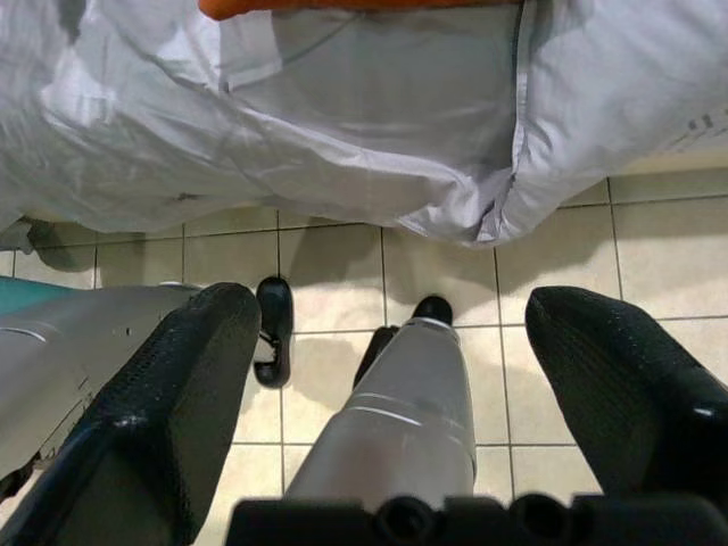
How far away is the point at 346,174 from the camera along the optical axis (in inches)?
17.32

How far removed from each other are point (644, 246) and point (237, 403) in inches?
29.04

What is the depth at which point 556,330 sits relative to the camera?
0.090 m

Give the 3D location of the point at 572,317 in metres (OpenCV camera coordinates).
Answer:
(0.039, 0.009, 0.085)

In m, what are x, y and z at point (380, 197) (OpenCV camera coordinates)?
(0.017, -0.072, 0.480)

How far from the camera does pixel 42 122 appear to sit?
401mm

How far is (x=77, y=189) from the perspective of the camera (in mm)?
484

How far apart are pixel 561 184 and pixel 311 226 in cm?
46.1

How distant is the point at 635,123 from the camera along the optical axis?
32.7 cm

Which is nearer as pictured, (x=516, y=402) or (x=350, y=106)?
(x=350, y=106)

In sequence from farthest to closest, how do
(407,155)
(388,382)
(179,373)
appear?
(407,155), (388,382), (179,373)

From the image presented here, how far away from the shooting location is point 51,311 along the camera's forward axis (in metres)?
0.310

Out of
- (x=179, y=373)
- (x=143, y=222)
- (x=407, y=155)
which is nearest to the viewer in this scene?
(x=179, y=373)

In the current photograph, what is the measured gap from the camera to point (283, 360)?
74.0 cm

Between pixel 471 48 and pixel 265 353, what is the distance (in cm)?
54.0

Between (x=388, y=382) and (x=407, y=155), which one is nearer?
(x=388, y=382)

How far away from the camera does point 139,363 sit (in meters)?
0.068

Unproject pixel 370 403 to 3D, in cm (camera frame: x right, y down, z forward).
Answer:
(0.3, 6.9, 23.3)

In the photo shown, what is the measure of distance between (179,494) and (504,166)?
436 mm

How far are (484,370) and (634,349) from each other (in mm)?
664

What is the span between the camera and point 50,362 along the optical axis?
10.92 inches

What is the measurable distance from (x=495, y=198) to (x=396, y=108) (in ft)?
0.416

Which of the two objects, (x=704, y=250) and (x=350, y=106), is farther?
(x=704, y=250)
